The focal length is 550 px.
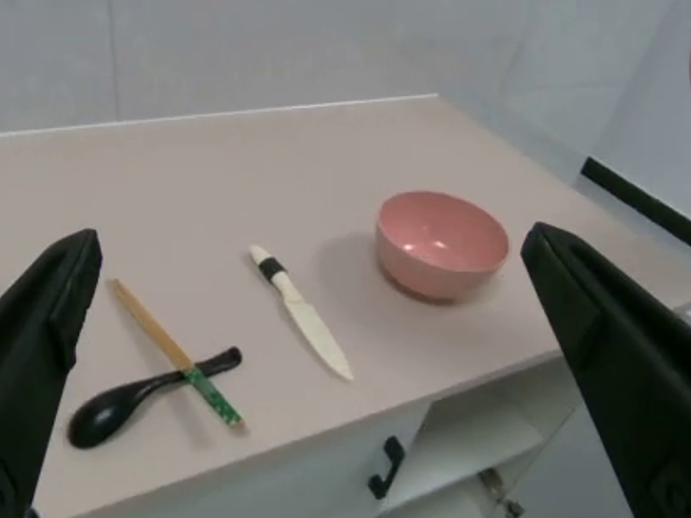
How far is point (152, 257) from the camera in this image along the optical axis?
607mm

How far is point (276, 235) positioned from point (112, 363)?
0.268m

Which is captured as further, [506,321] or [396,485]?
[396,485]

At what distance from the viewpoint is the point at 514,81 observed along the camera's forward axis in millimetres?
1232

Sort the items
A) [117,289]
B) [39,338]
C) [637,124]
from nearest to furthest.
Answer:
[39,338] < [117,289] < [637,124]

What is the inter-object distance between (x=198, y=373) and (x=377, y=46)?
0.724 m

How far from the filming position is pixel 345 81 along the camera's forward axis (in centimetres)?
100.4

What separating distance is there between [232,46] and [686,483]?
873 millimetres

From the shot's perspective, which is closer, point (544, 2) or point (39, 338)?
point (39, 338)

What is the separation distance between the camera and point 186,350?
0.515m

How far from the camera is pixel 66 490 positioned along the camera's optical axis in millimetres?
388

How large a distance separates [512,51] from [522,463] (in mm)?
798

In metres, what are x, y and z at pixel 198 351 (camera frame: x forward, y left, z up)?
(0.516, 0.142, -0.089)

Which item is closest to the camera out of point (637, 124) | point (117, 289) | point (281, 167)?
point (117, 289)

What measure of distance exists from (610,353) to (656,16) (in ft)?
4.871

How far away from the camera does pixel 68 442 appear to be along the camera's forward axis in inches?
16.39

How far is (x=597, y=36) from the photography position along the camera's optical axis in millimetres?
1273

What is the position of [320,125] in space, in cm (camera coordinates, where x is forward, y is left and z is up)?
(94.5, 4.6, 22.5)

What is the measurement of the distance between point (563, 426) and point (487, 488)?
10.01 inches

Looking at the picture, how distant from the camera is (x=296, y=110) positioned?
0.979m

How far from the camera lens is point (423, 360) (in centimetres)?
56.8

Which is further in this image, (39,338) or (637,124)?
(637,124)

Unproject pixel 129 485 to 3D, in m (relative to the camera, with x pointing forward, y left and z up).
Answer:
(0.403, 0.166, -0.174)
